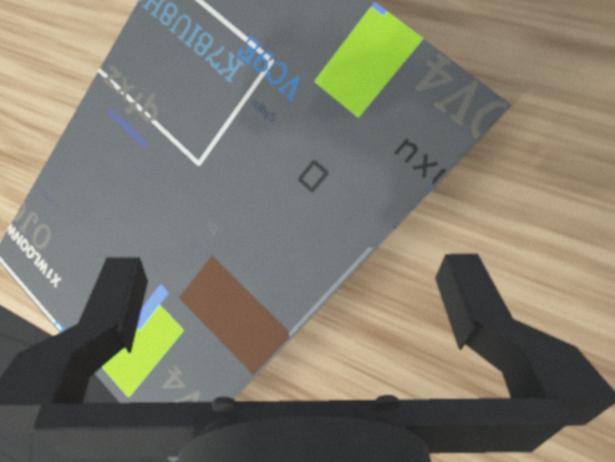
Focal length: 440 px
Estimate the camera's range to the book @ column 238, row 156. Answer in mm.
186
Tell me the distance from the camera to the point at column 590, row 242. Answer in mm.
172
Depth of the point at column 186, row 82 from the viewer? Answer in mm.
188
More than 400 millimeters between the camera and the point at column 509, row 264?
no
